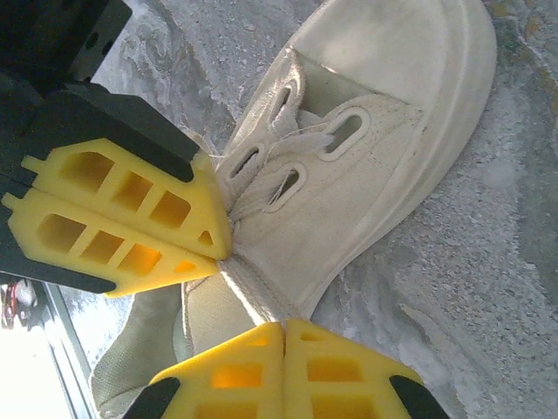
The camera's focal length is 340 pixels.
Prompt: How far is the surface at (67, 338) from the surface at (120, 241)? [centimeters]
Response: about 36.3 centimeters

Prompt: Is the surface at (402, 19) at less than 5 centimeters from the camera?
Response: no

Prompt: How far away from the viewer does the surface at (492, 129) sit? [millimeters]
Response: about 146 millimeters

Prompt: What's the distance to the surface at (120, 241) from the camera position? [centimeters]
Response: about 10.7 centimeters

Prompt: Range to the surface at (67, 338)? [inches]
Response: about 15.1 inches

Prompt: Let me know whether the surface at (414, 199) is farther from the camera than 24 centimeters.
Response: no

